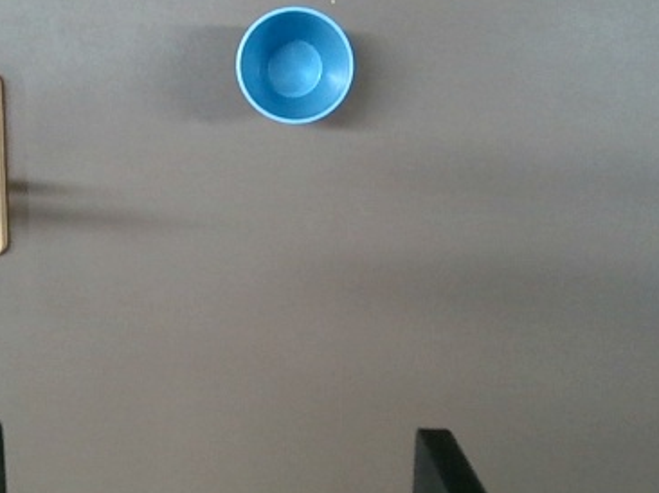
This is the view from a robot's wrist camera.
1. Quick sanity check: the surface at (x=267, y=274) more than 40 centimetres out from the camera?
yes
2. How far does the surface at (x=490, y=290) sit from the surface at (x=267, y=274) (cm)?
19.4
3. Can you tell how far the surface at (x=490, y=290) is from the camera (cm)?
62.6
